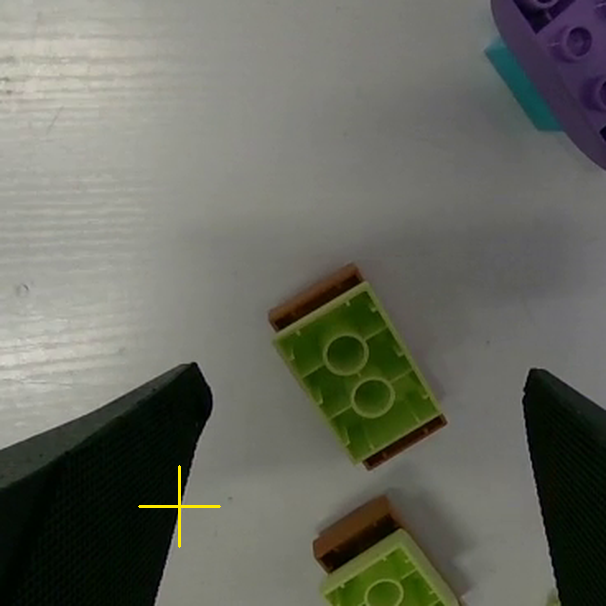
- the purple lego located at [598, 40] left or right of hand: right
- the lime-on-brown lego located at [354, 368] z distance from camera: 7.2 inches
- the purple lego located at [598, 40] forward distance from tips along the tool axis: 3.0 inches
